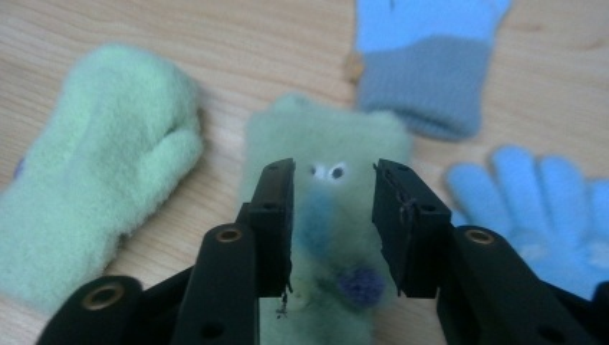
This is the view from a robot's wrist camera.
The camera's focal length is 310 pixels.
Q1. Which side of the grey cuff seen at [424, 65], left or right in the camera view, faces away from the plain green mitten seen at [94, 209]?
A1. right

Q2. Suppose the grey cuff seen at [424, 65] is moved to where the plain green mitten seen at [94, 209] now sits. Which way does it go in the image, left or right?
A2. left

